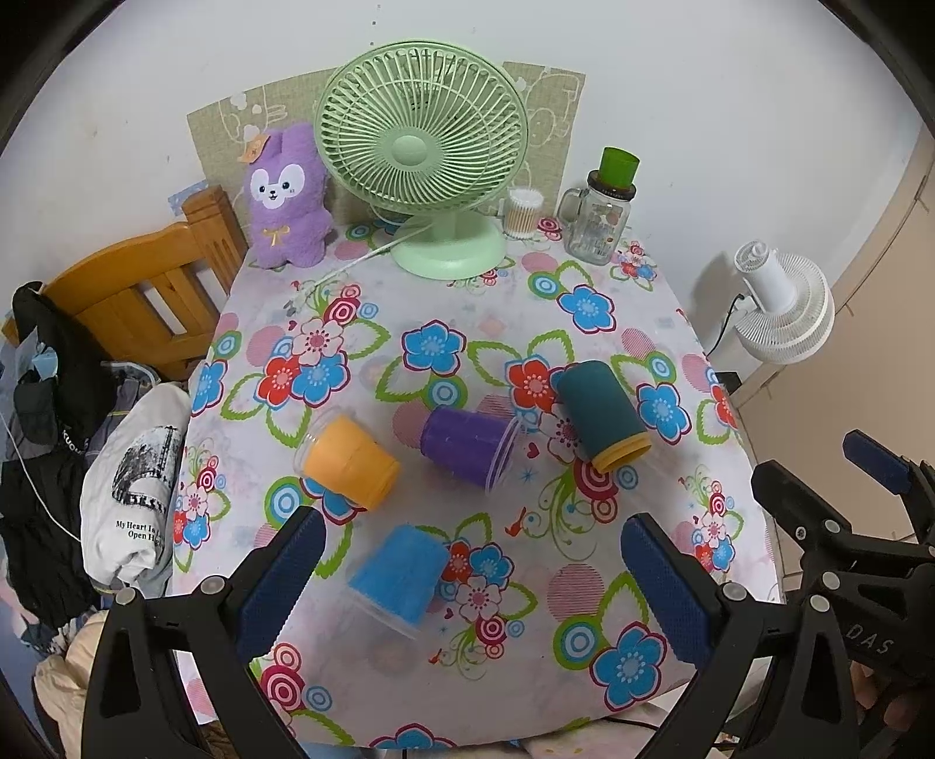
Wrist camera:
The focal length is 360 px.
(1) If the blue cup at (400, 575) and the small green cup at (619, 166) were lined up directly in front of the lens without changing how far each is from it, which would be at least partly hidden, the blue cup at (400, 575) or the small green cup at (619, 166)?
Solution: The small green cup.
(2) If the photo were rotated 180 degrees, would the purple cup at (468, 447) be to the right or left of the small green cup at (619, 166)?
Solution: Right.
(3) In a frame centered on the orange cup at (350, 460) with image x pointing right, is the x coordinate of the small green cup at (619, 166) positive or negative?
Solution: Positive.
(4) If you traced a finger across the picture starting from its left side, would it hit the blue cup at (400, 575) after the taller teal cup at (603, 413)?
Solution: No.
(5) Wiping the photo from its right edge toward its left edge, which gets reached sooner, the taller teal cup at (603, 413) or the orange cup at (350, 460)?
Solution: The taller teal cup.
